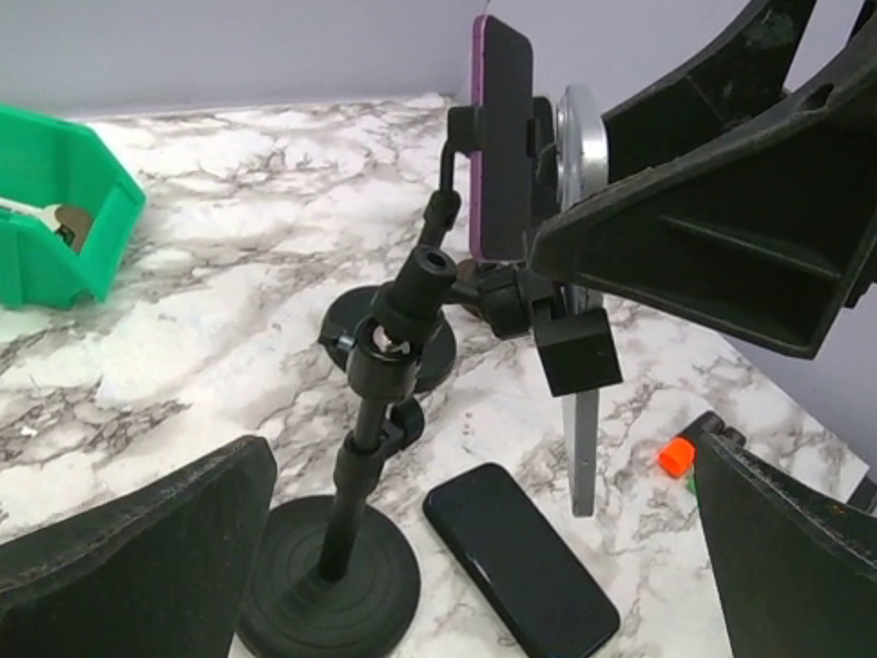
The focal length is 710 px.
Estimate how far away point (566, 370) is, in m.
0.216
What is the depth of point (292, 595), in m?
0.400
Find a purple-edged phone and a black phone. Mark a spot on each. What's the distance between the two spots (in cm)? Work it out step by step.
Purple-edged phone: pixel (499, 167), depth ≈ 44.5 cm
Black phone: pixel (531, 579), depth ≈ 47.7 cm
Difference across the image ≈ 26.8 cm
Depth difference = 47.7 − 44.5 = 3.2 cm
Distance = √(difference across the image² + depth difference²) = √(26.8² + 3.2²) = 27.0 cm
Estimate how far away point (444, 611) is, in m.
0.449
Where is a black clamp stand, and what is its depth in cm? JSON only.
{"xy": [334, 590], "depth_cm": 41.2}
